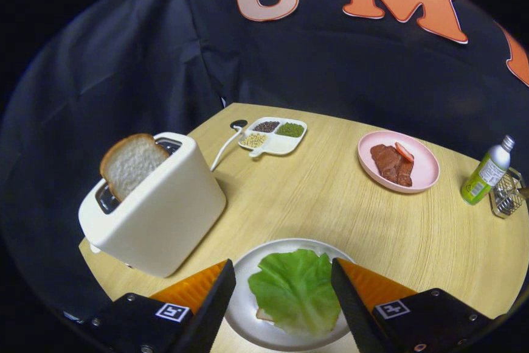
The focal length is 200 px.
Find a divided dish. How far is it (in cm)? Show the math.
Pixel: (273, 136)
Edge pixels: (239, 139), (305, 133)
Span in pixels = sqrt((305 - 239)^2 + (139 - 133)^2) = 66 px
True span ≈ 17.3 cm
Distance from the camera = focal length * true span / span in pixels = 200 * 17.3 / 66 = 52.4 cm
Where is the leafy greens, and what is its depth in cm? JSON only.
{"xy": [295, 289], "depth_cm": 21.8}
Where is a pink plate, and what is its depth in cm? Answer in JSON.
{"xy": [424, 171], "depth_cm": 38.0}
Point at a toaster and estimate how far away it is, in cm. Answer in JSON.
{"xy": [156, 210], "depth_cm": 20.7}
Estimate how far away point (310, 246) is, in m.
0.28
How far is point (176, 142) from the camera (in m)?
0.26
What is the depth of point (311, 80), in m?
0.63
